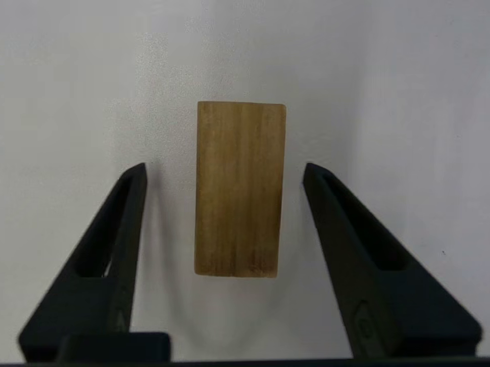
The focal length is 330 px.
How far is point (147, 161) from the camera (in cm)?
13.4
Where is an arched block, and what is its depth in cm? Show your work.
Pixel: (238, 188)
Edge pixels: (235, 276), (242, 102)
Apparent size = √((242 − 235)² + (276 − 102)²) = 174 px
True size ≈ 5.6 cm
Distance from the camera = focal length × true size ÷ apparent size = 330 × 5.6 ÷ 174 = 10.6 cm
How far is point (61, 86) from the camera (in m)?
0.130
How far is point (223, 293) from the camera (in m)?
0.142
